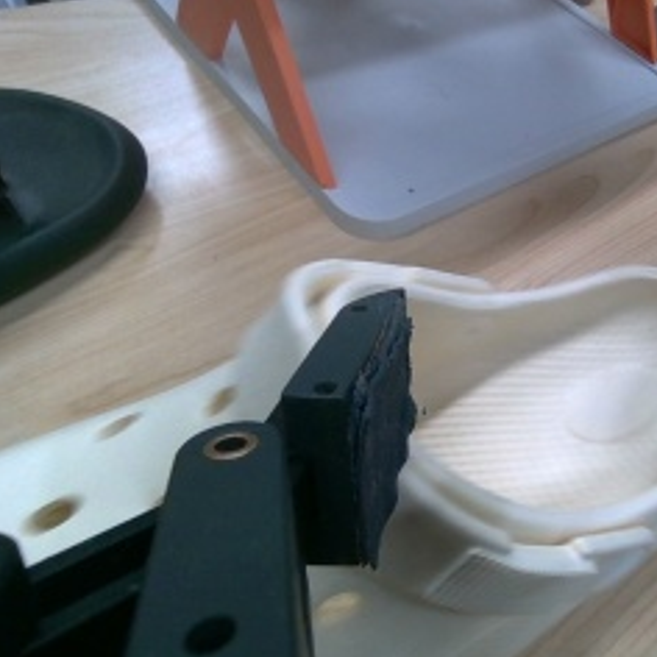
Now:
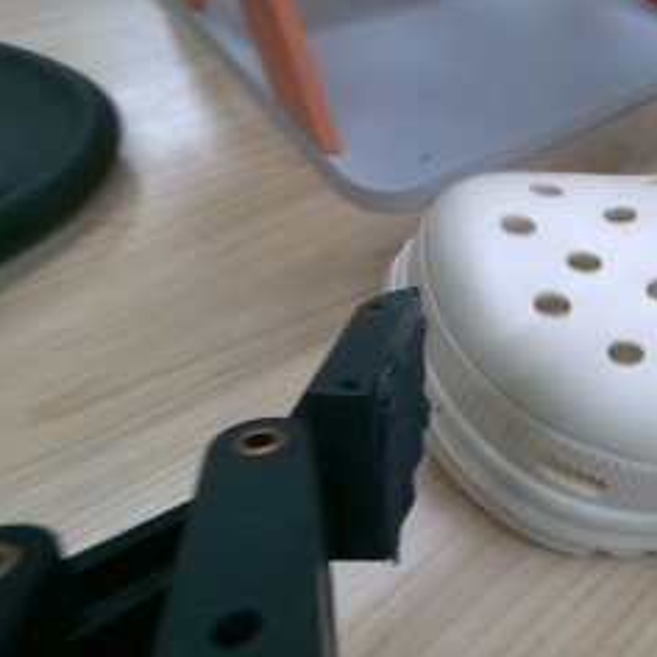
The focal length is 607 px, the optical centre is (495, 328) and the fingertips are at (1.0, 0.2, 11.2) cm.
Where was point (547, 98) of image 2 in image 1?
[525, 136]
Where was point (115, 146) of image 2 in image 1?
[143, 181]
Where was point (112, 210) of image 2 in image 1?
[137, 236]
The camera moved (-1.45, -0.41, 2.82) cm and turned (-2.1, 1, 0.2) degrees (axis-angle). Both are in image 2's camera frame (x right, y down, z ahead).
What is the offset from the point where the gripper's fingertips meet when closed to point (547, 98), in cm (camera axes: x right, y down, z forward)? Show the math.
In image 1: (525, 136)
Lens distortion: small
Without the rotation = (525, 136) rotated by (2.1, -1, -0.2) degrees = (514, 111)
Parallax in x = 514 − 547 = -33 px
Pixels from centre = 514 − 495 = 19 px
Depth = (focal length × move right − pixels from centre × move ahead) ÷ parallax = (607 × (-1.45) − 19 × 2.82) ÷ (-33) = (-880.15 − 53.58) ÷ (-33) = -933.73 ÷ (-33) = 28.3 cm
Right of the camera = (x − centre x) × depth ÷ focal length = (547 − 495) × 28.3 ÷ 607 = 2.4 cm
Down from the camera = (y − centre y) × depth ÷ focal length = (98 − 328) × 28.3 ÷ 607 = -10.7 cm
Offset = (right, down, depth) − fingertips = (2.4, -10.7, 28.3) − (1.0, 0.2, 11.2) = (1.4, -10.9, 17.1) cm
If I closed now, would that point be between the fingertips? no
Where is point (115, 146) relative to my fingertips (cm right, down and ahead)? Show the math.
In image 1: (143, 181)
Lens distortion: small
Without the rotation = (143, 181) rotated by (2.1, -1, -0.2) degrees = (125, 157)
Parallax in y = 157 − 146 = 11 px
Pixels from centre = 157 − 328 = -171 px
Depth = (focal length × move down − pixels from centre × move ahead) ÷ parallax = (607 × (-0.41) − (-171) × 2.82) ÷ 11 = (-248.87 − (-482.22)) ÷ 11 = 233.35 ÷ 11 = 21.2 cm
Right of the camera ≈ -13.4 cm
Down from the camera ≈ -6.5 cm
Offset = (right, down, depth) − fingertips = (-13.4, -6.5, 21.2) − (1.0, 0.2, 11.2) = (-14.4, -6.7, 10.0) cm
If I closed now, would that point be between the fingertips? no
